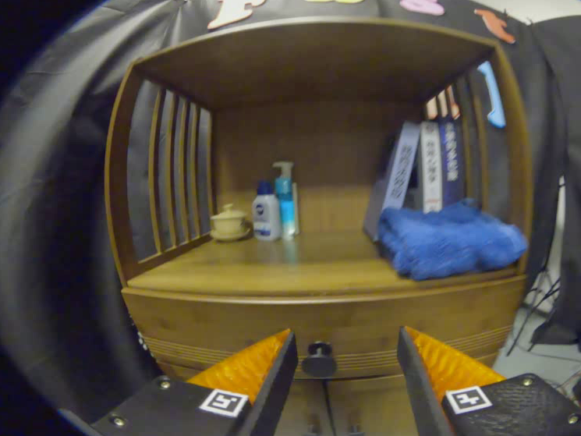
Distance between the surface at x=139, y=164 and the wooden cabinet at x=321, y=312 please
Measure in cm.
63.1 centimetres

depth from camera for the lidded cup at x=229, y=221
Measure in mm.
534 millimetres

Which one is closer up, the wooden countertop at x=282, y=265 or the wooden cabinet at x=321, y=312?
the wooden cabinet

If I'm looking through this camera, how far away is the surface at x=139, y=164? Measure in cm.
59.0 centimetres

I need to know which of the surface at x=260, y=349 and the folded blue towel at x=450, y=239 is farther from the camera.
the folded blue towel at x=450, y=239

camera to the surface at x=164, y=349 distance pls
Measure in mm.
286 millimetres

